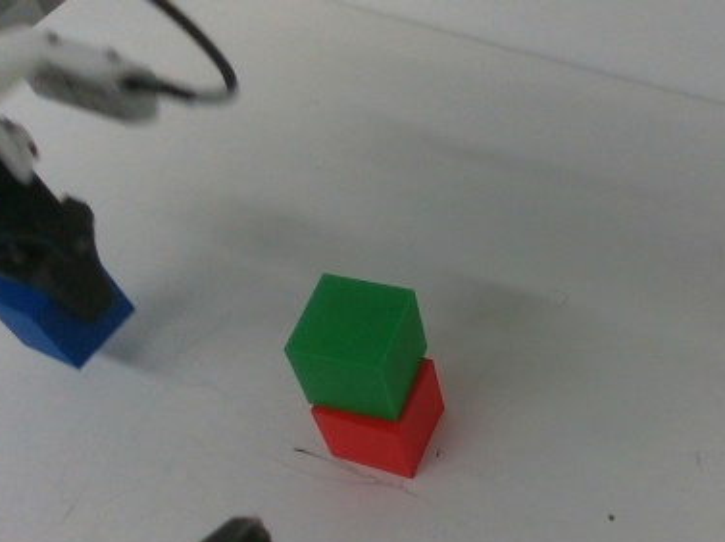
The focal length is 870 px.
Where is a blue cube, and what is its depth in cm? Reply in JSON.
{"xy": [58, 312], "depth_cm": 48.1}
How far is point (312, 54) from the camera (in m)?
0.723
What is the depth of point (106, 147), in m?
0.673
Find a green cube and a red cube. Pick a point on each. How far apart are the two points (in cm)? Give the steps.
Green cube: at (356, 343), depth ≈ 41.1 cm
Red cube: at (383, 427), depth ≈ 44.5 cm
Gap across the image ≈ 4.4 cm
Depth gap = 44.5 - 41.1 = 3.4 cm
Total distance = √(gap across the image² + depth gap²) = √(4.4² + 3.4²) = 5.6 cm
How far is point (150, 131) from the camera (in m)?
0.681
